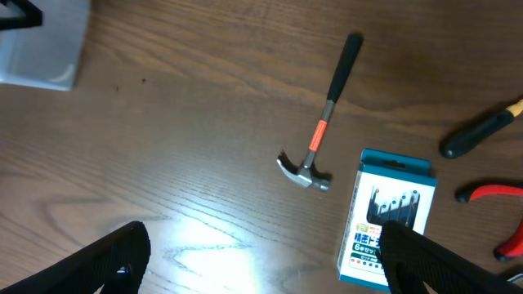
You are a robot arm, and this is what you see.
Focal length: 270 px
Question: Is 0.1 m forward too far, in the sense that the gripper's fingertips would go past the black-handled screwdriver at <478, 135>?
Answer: no

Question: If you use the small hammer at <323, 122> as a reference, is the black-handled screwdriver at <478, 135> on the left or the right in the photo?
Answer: right

